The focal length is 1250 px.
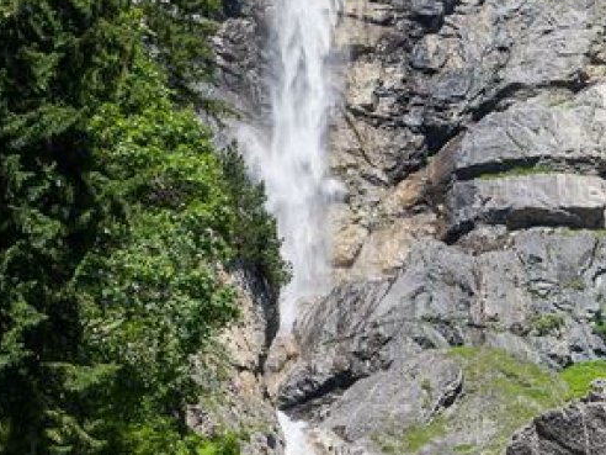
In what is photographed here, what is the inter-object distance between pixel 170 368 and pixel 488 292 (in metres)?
40.4

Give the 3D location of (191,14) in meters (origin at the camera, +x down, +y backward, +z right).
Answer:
(-6.47, -38.28, -3.37)

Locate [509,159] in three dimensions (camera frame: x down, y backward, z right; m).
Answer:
(-3.60, -65.71, 10.96)

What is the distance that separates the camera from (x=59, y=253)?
1757cm

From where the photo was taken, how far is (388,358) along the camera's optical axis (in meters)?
56.4

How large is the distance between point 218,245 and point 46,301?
7.82 m

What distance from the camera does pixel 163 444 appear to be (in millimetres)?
21766

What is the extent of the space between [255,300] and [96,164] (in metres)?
37.0

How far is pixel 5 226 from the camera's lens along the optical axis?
16734 mm

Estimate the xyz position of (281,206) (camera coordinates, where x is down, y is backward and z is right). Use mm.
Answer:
(-1106, -66230, -1121)

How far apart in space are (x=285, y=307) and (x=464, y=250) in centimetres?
958

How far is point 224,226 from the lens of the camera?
85.2 feet

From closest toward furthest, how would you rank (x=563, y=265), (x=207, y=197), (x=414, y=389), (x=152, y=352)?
(x=152, y=352) < (x=207, y=197) < (x=414, y=389) < (x=563, y=265)

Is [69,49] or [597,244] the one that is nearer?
[69,49]

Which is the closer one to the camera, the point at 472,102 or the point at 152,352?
the point at 152,352

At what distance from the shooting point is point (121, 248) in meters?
22.1

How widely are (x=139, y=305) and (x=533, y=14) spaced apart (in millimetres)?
53171

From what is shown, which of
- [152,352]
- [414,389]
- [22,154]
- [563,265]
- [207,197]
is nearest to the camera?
[22,154]

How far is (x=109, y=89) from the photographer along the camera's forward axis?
23602 mm

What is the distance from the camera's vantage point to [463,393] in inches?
2033

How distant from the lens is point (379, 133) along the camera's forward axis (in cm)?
6905

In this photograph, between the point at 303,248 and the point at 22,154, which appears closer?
the point at 22,154

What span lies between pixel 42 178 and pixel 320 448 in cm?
3160
